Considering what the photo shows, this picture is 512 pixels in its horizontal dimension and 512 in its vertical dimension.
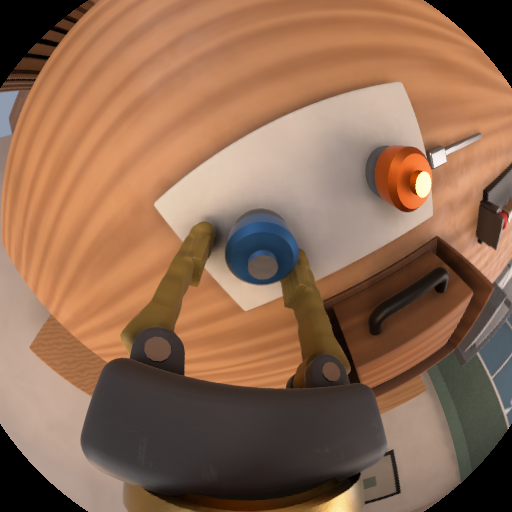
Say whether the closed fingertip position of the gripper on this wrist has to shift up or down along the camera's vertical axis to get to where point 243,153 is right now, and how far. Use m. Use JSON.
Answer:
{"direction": "up", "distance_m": 0.061}

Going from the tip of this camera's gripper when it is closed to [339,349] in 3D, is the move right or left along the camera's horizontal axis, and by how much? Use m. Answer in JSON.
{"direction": "right", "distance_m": 0.045}

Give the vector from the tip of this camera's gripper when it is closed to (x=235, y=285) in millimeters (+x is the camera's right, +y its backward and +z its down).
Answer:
(-12, -22, 28)

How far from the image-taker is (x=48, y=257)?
0.153 meters

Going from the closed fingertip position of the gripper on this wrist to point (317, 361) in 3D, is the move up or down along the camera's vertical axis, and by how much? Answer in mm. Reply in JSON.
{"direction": "down", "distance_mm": 44}

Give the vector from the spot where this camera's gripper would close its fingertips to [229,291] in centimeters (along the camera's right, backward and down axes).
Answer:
(-1.8, -2.6, 3.4)

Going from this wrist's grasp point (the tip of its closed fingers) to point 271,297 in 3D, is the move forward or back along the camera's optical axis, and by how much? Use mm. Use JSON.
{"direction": "forward", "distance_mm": 30}

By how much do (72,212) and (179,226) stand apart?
14.3 centimetres

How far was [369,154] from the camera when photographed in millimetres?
99

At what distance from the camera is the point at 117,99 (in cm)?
7.8

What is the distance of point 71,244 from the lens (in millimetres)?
144

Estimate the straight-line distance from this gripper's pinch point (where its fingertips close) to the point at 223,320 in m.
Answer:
0.106

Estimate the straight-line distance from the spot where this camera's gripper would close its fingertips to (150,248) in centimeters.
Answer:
9.3

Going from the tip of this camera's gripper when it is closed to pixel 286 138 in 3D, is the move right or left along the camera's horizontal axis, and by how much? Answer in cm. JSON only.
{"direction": "right", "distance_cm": 2.4}

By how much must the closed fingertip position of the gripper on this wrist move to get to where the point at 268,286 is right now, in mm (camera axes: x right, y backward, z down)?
(16, -23, 29)

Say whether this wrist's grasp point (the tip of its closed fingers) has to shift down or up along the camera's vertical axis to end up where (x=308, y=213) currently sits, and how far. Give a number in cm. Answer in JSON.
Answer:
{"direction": "up", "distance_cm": 2.8}

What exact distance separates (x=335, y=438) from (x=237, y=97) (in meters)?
0.169

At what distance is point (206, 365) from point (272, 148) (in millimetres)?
323

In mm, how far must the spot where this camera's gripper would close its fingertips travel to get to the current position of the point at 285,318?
106

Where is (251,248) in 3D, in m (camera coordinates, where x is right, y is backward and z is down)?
(-0.002, -0.100, -0.004)
